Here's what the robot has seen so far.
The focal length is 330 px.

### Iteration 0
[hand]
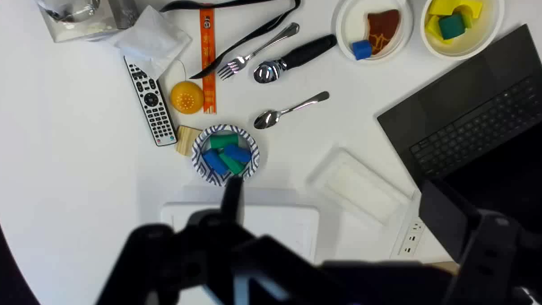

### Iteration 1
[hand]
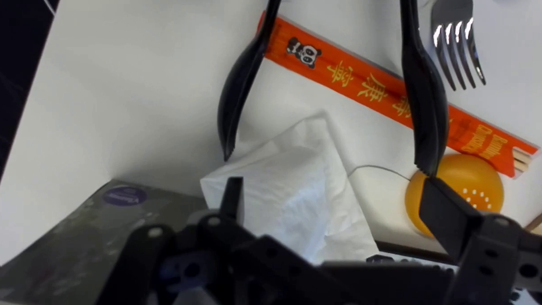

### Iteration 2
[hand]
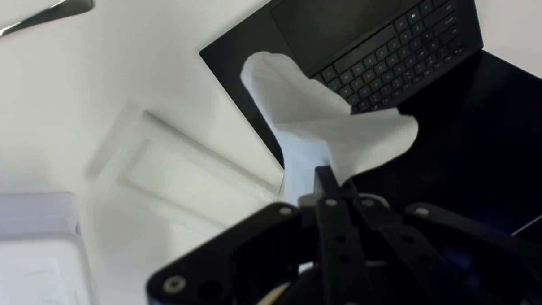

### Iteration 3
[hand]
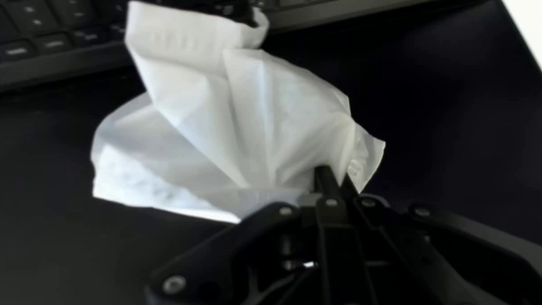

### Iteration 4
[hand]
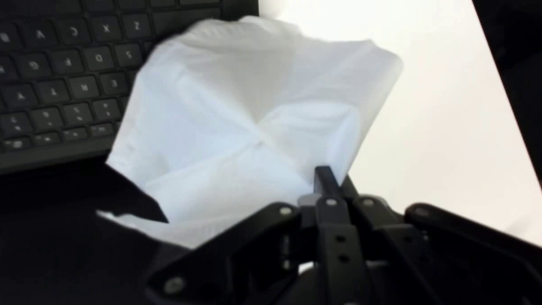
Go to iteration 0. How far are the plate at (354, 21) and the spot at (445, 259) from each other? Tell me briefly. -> Close to 67.8 cm.
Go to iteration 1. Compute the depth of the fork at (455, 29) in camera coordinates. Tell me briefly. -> Depth: 22.7 cm.
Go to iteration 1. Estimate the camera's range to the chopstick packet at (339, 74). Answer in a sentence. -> It's about 23.5 cm away.
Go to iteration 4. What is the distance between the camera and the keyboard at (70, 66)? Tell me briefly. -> Roughly 21.9 cm.
